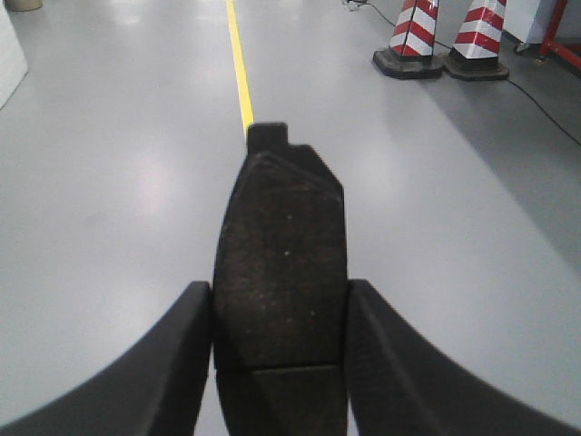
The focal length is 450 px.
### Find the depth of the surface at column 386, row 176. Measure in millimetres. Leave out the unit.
1832

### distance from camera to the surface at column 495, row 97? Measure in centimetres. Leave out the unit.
241.5

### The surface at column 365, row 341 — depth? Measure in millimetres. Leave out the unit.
99

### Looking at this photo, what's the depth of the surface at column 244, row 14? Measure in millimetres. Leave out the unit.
3355

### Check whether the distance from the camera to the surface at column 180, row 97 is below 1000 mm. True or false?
False

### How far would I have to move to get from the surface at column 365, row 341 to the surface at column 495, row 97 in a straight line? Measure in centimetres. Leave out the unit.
264.0

